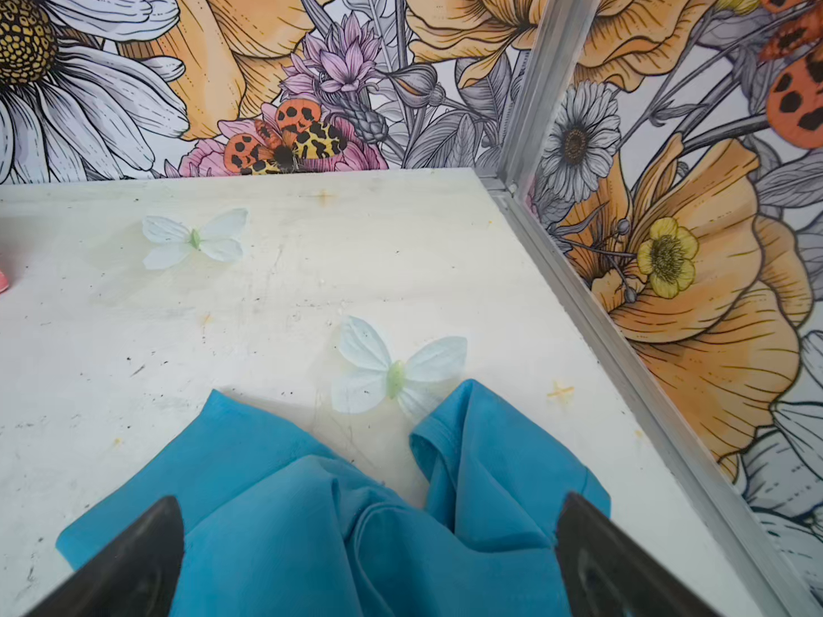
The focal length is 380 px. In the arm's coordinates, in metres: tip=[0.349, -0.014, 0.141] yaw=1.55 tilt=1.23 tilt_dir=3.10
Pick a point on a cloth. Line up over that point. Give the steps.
Cloth: at (306, 515)
Going straight down, the gripper lands at: (358, 576)
Error right in the image: about -0.019 m
Error up in the image: about 0.017 m
Image right, in the arm's axes = (cos(yaw), sin(yaw)) = (cos(1.55), sin(1.55)) = (0.021, 1.000)
Image up, in the arm's axes = (-sin(yaw), cos(yaw)) = (-1.000, 0.021)
Move = error right * image right + error up * image up = -0.019 * (0.021, 1.000) + 0.017 * (-1.000, 0.021) = (-0.017, -0.019) m
Goal = tip + move = (0.349, -0.014) + (-0.017, -0.019) = (0.332, -0.033) m
Length of the move = sqrt((-0.017)^2 + (-0.019)^2) = 0.025 m
Already lined up (within 0.02 m)? 0.025 >= 0.02, so no
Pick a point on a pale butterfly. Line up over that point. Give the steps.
Pale butterfly: at (396, 371)
Going straight down, the gripper lands at: (358, 576)
Error right in the image: about 0.030 m
Error up in the image: about 0.133 m
Image right, in the arm's axes = (cos(yaw), sin(yaw)) = (cos(1.55), sin(1.55)) = (0.021, 1.000)
Image up, in the arm's axes = (-sin(yaw), cos(yaw)) = (-1.000, 0.021)
Move = error right * image right + error up * image up = 0.030 * (0.021, 1.000) + 0.133 * (-1.000, 0.021) = (-0.132, 0.033) m
Goal = tip + move = (0.349, -0.014) + (-0.132, 0.033) = (0.217, 0.019) m
Length of the move = sqrt((-0.132)^2 + 0.033^2) = 0.136 m
Already lined up (within 0.02 m)? 0.136 >= 0.02, so no
